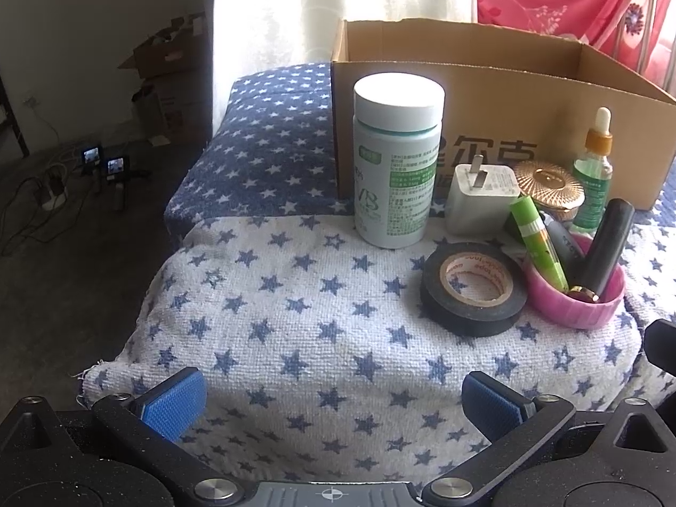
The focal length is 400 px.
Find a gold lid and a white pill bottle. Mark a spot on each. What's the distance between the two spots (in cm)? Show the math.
Gold lid: at (550, 184), depth: about 24.4 cm
White pill bottle: at (396, 107), depth: about 19.0 cm
Difference in the image plane: about 12.0 cm
Depth difference = 24.4 - 19.0 = 5.4 cm
Distance = sqrt(difference in the image plane^2 + depth difference^2) = sqrt(12.0^2 + 5.4^2) = 13.2 cm
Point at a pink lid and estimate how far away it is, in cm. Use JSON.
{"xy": [556, 306], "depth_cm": 20.7}
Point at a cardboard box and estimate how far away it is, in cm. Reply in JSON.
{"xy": [523, 95], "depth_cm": 23.6}
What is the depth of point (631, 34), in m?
0.92
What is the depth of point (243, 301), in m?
0.24
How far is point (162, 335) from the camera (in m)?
0.23
